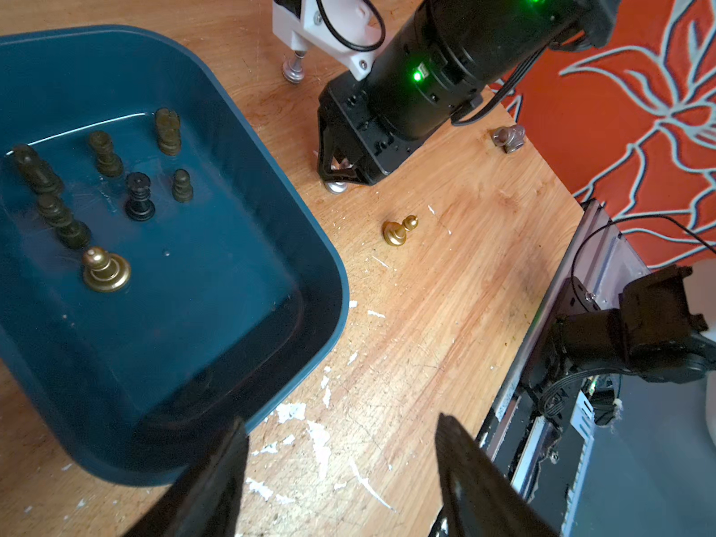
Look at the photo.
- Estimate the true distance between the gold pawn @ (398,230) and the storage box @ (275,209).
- About 5.2 inches
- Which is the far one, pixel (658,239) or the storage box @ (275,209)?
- Pixel (658,239)
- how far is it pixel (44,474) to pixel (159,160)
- About 8.0 inches
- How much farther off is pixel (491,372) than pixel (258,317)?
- About 4.0 inches
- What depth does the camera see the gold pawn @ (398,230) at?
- About 12.1 inches
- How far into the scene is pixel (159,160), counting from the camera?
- About 9.0 inches
